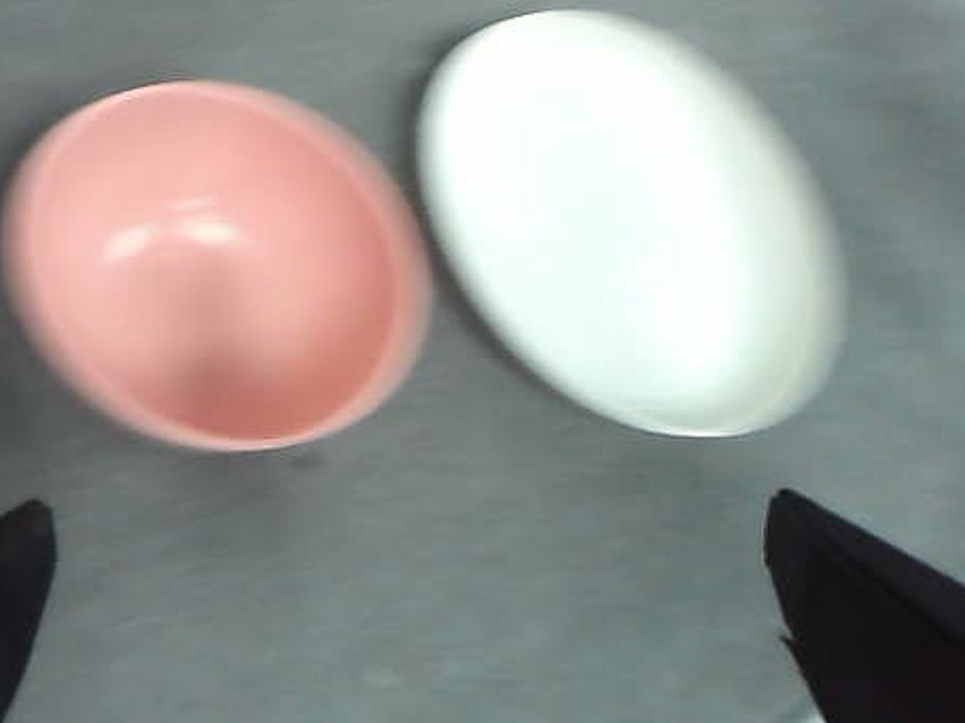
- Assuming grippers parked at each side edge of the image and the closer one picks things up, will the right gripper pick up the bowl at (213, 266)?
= no
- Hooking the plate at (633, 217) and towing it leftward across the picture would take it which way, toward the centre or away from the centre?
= toward the centre
